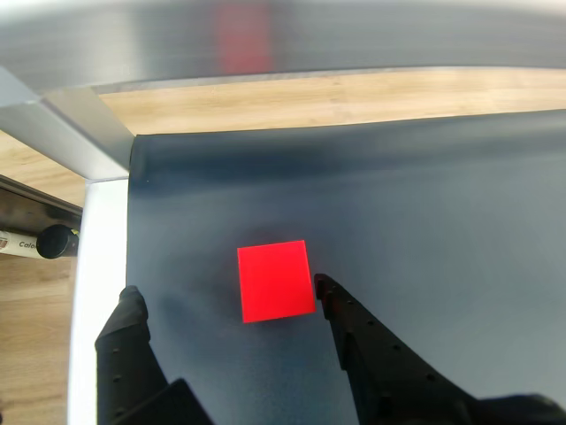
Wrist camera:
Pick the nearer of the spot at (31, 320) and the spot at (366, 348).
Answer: The spot at (366, 348).
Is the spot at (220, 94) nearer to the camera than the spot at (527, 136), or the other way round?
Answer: The spot at (527, 136).
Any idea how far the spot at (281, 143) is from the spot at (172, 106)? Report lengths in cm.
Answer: 109.3 cm.
